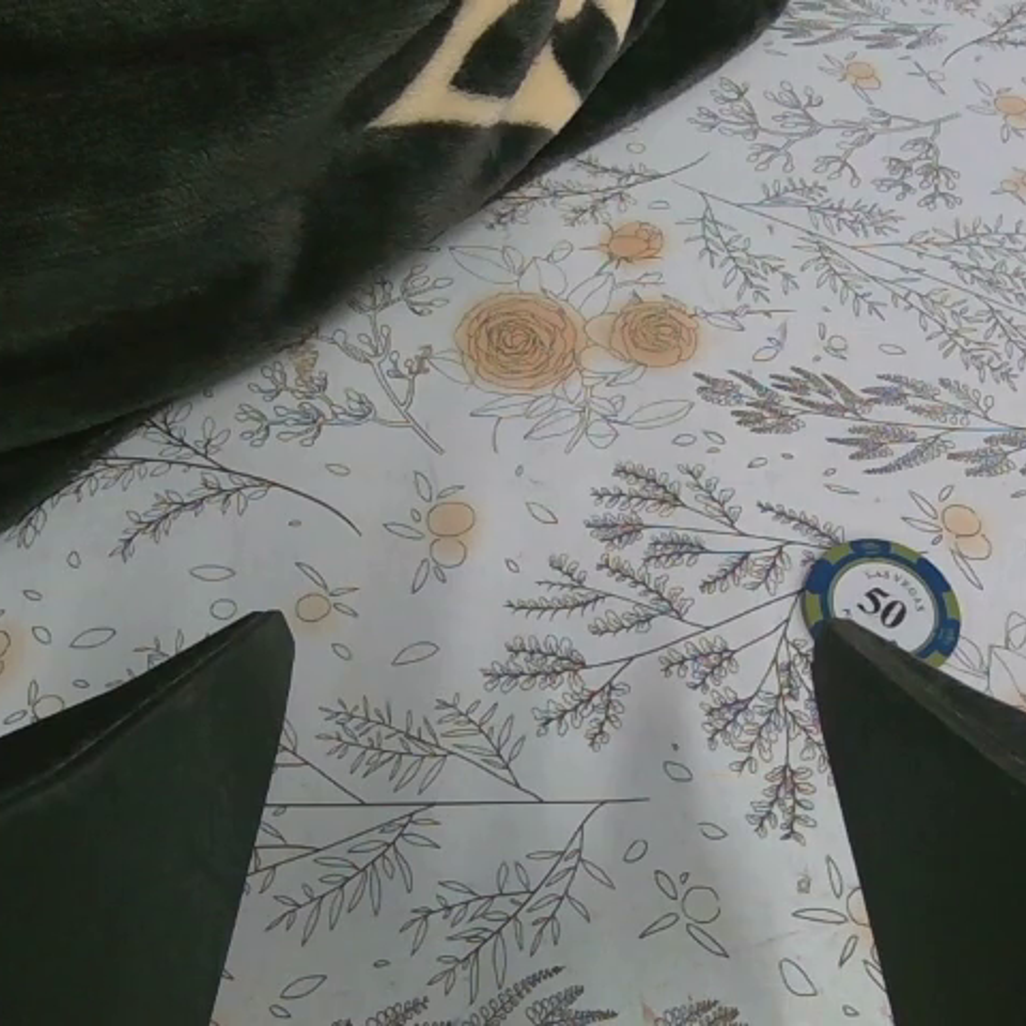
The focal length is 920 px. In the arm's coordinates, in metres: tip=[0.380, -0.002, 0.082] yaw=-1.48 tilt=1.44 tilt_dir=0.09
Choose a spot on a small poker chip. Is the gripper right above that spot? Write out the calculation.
Small poker chip: pixel (877, 586)
Spot straight below the gripper: (548, 777)
Offset right in the image ≈ 0.084 m
Offset up in the image ≈ 0.050 m
Image right, in the arm's axes = (cos(yaw), sin(yaw)) = (cos(-1.48), sin(-1.48)) = (0.091, -0.996)
Image up, in the arm's axes = (-sin(yaw), cos(yaw)) = (0.996, 0.091)
Move = offset right × image right + offset up × image up = 0.084 × (0.091, -0.996) + 0.050 × (0.996, 0.091) = (0.057, -0.079) m
Target = tip + move = (0.380, -0.002) + (0.057, -0.079) = (0.437, -0.081) m
Distance to move = √(0.057² + (-0.079)²) = 0.097 m
Lined up (within 0.02 m)? 0.097 ≥ 0.02, so no
